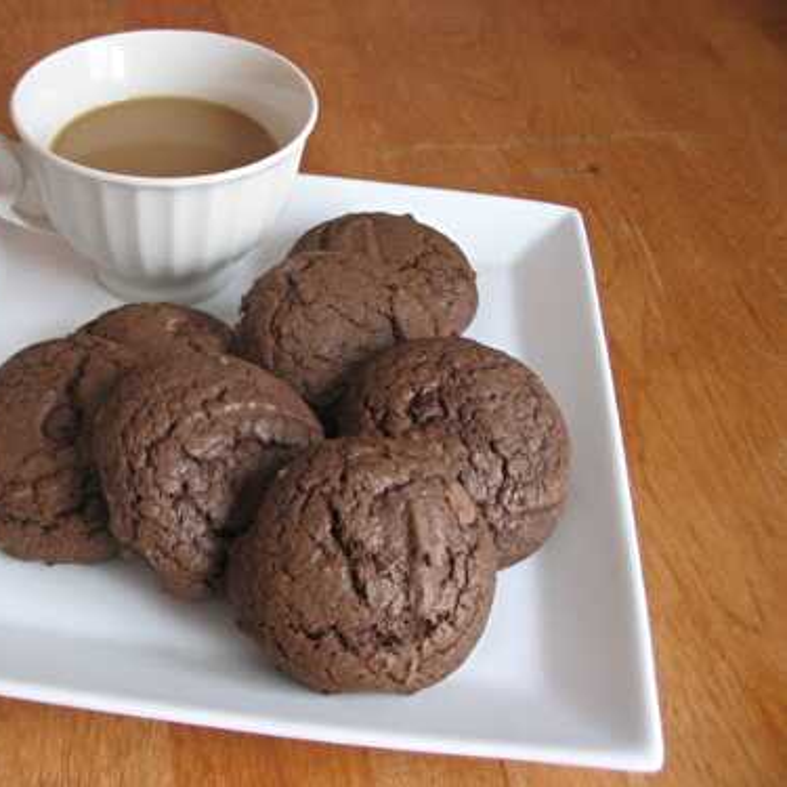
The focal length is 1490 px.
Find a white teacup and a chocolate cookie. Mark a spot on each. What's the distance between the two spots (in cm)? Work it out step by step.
White teacup: at (147, 206), depth ≈ 43.5 cm
Chocolate cookie: at (366, 567), depth ≈ 35.2 cm
Gap in the image plane ≈ 11.2 cm
Depth gap = 43.5 − 35.2 = 8.3 cm
Straight-line distance = √(gap in the image plane² + depth gap²) = √(11.2² + 8.3²) = 13.9 cm
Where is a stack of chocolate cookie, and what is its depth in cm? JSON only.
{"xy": [269, 462], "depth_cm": 37.9}
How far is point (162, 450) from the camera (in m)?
0.373
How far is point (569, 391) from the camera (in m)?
0.441
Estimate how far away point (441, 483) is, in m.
0.364
